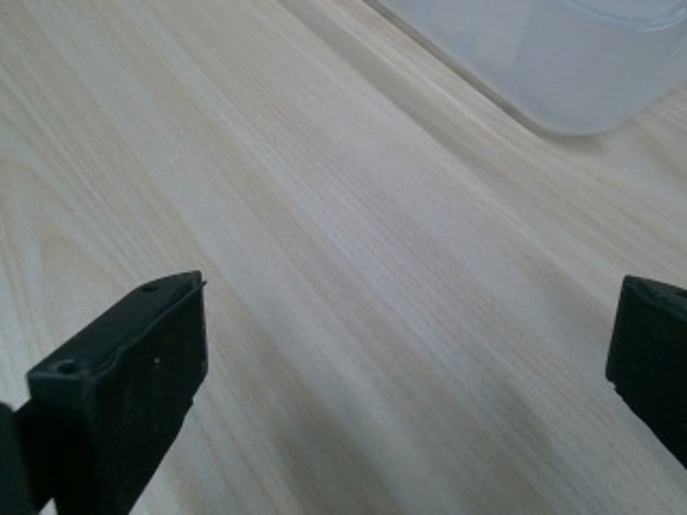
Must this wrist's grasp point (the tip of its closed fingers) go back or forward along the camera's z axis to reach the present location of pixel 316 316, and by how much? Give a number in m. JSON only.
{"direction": "forward", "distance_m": 0.022}

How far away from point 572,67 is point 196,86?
0.442ft

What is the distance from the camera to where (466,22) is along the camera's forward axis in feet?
0.526

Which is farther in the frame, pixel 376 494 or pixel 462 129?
pixel 462 129

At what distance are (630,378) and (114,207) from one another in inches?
6.02

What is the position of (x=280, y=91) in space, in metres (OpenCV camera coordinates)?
(-0.024, -0.064, 0.180)

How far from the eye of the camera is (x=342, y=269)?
0.142 metres

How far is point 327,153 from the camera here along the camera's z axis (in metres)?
0.164

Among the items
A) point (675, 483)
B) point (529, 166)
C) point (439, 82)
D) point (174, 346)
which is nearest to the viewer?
point (174, 346)

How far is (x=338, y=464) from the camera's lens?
115mm

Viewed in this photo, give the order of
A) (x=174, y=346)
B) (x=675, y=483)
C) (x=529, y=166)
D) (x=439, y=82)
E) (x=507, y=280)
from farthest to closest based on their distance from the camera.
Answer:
(x=439, y=82), (x=529, y=166), (x=507, y=280), (x=675, y=483), (x=174, y=346)

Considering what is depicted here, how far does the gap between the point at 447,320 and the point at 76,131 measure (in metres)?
0.150

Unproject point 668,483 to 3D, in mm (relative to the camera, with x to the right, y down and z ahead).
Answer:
(78, 54, 109)

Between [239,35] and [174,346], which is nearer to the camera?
[174,346]

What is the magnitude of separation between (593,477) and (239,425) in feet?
0.290

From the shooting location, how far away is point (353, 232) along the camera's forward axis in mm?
148

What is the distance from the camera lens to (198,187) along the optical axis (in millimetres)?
159

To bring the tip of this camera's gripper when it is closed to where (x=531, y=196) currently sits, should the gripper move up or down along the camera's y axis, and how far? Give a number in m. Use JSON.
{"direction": "up", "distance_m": 0.027}

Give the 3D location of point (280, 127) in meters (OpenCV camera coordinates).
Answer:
(-0.023, -0.047, 0.171)

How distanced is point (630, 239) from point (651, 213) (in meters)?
0.014

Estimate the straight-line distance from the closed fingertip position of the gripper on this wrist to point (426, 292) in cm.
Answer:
2.7

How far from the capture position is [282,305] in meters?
0.137

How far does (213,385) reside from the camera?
0.414 ft

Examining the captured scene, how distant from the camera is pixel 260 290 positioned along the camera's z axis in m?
0.139

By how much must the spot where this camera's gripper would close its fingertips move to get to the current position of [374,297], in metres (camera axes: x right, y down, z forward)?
(-0.004, 0.005, 0.025)

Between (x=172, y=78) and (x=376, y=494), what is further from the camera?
(x=172, y=78)
